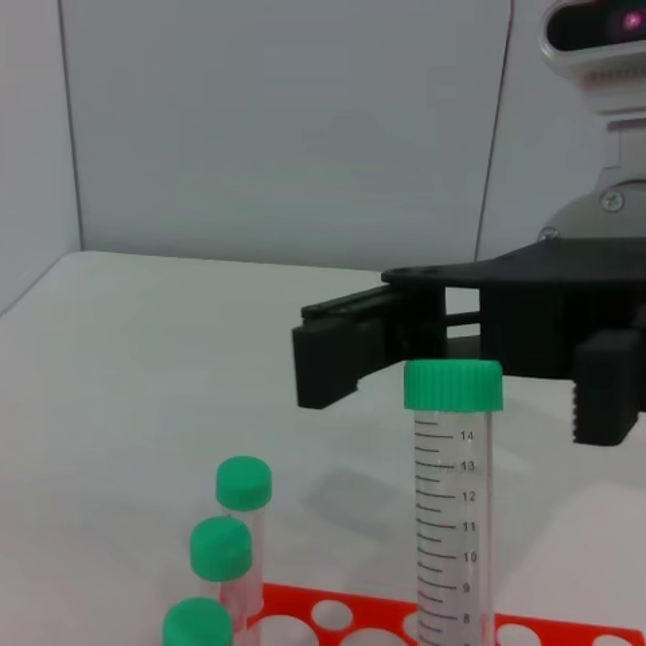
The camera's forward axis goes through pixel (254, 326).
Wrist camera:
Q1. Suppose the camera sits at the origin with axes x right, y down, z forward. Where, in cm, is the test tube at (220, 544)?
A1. (-1.1, 7.1, 26.9)

